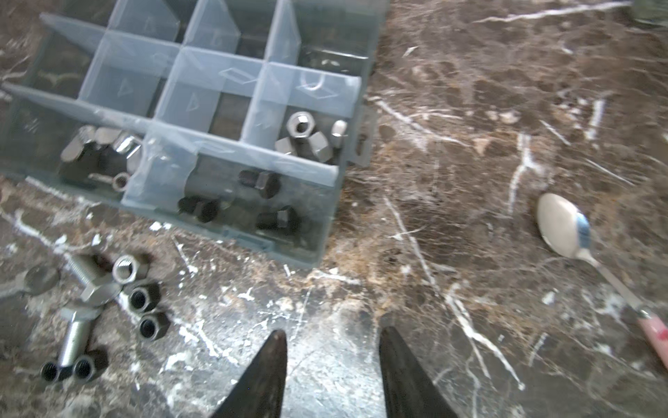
**Question:** Which of the two, the loose screws @ (77, 336) or the marble @ (470, 181), is closer to the fingers of the gripper?
**Answer:** the marble

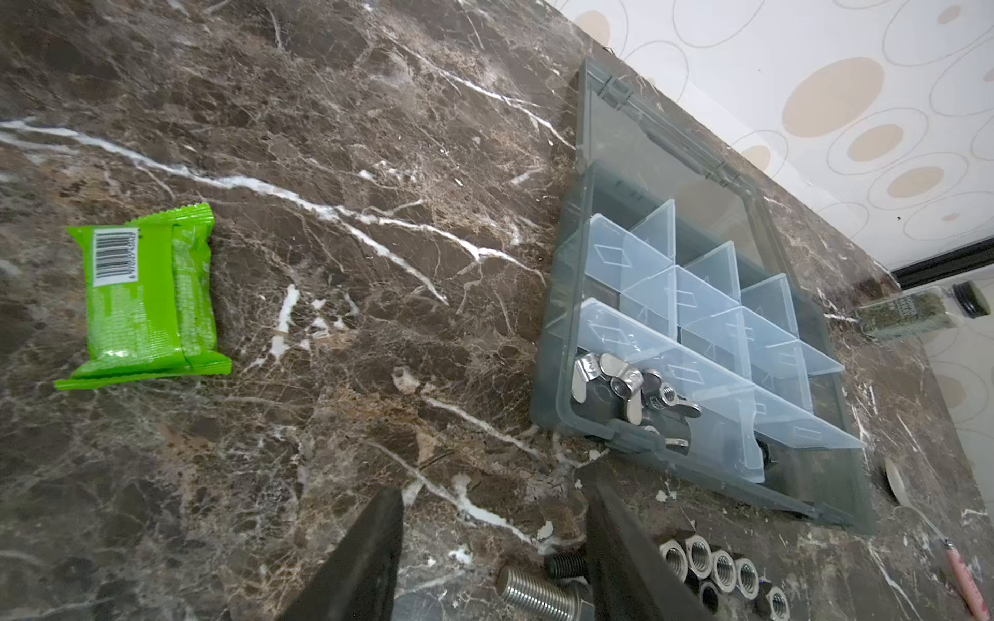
**Question:** Which of the two, the wing nuts @ (619, 382) or the silver screw @ (537, 594), is closer to the fingers of the gripper?
**Answer:** the silver screw

